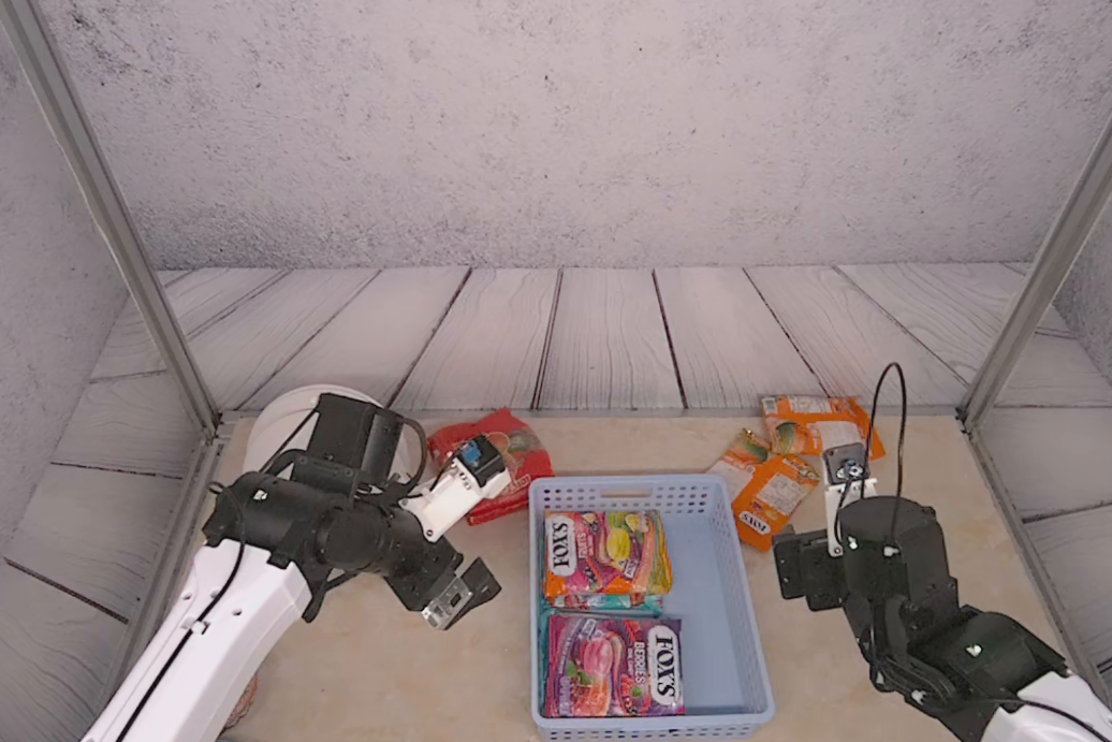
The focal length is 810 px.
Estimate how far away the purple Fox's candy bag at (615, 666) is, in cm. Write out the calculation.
Physical size ≈ 11.3 cm
Endpoints: (615, 616), (615, 717)
Apparent size = 717 - 616 = 101 px
Depth = focal length × physical size / apparent size = 810 × 11.3 / 101 = 90.6 cm
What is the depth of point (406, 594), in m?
0.673
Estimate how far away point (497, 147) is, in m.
0.954
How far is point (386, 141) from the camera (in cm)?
94.7
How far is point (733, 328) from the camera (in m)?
1.149
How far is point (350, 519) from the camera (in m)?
0.550
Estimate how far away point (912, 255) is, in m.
1.067
